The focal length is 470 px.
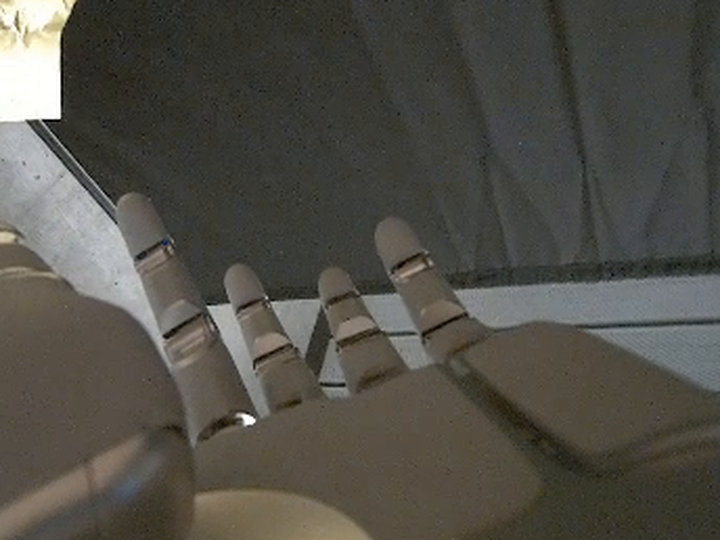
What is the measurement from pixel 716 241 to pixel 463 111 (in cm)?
31.3

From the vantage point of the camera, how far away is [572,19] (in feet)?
1.669

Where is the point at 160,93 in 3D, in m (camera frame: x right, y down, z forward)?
(-0.293, -0.240, 0.641)

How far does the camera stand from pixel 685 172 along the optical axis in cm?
59.6

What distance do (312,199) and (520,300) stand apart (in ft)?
1.113

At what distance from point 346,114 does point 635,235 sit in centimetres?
36.9

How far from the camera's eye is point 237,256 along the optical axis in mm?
866

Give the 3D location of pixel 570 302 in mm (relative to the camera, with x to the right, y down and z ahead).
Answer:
(283, 44, 762)

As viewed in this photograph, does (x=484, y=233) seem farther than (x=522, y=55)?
Yes

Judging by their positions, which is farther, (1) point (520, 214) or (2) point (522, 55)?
(1) point (520, 214)

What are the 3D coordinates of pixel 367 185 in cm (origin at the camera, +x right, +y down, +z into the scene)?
(0.2, -11.0, 68.7)

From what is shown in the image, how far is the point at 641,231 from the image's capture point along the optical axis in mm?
655

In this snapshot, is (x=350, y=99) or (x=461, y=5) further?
(x=350, y=99)

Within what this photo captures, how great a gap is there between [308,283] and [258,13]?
0.444 metres

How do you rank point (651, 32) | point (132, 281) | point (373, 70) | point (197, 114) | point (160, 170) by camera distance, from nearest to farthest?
point (651, 32)
point (373, 70)
point (197, 114)
point (160, 170)
point (132, 281)

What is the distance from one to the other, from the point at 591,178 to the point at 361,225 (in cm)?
28.4

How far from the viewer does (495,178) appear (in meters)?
0.642

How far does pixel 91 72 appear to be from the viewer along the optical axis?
2.098 ft

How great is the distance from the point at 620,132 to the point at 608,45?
0.093 metres

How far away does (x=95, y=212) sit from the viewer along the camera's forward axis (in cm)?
93.2

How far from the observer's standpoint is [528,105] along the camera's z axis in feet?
1.876

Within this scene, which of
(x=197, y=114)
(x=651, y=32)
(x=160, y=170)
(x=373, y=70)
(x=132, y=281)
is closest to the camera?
(x=651, y=32)

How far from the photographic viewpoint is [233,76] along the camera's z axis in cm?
60.2
